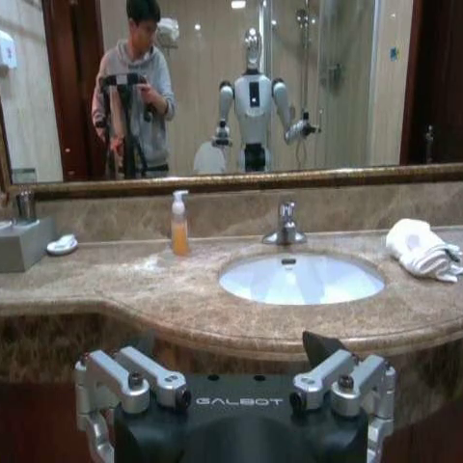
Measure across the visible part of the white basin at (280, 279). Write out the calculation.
True size ≈ 37.8 cm
Edge pixels: (220, 279), (382, 279)
Apparent size = 382 - 220 = 162 px
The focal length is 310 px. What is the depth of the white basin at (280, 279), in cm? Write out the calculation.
Depth = focal length * true size / apparent size = 310 * 37.8 / 162 = 72.3 cm
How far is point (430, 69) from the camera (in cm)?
169.7
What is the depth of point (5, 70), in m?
1.100
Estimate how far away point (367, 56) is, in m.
2.235
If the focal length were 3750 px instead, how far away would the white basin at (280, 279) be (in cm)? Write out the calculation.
Depth = focal length * true size / apparent size = 3750 * 37.8 / 162 = 875.0 cm
